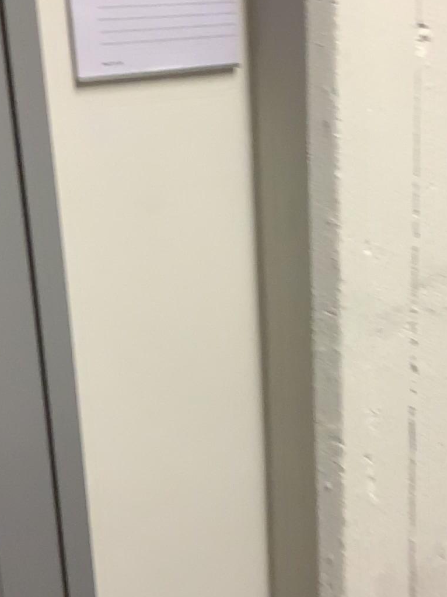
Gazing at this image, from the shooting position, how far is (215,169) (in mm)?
1100

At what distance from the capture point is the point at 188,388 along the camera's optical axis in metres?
1.15

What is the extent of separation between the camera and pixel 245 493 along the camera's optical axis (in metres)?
1.26

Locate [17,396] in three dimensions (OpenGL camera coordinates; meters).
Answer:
(-0.22, -0.10, -0.99)

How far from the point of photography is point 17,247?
0.95 metres

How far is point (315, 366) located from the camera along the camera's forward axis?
114 cm

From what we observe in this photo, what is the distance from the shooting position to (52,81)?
94cm

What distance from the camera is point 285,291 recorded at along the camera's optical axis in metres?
1.14

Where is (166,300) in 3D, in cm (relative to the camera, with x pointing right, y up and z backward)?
(-7, 0, -110)

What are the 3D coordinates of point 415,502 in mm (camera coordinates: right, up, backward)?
(272, -287, -1316)

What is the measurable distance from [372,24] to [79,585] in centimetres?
73

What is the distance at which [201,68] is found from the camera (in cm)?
105

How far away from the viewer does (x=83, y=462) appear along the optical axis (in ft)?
3.49
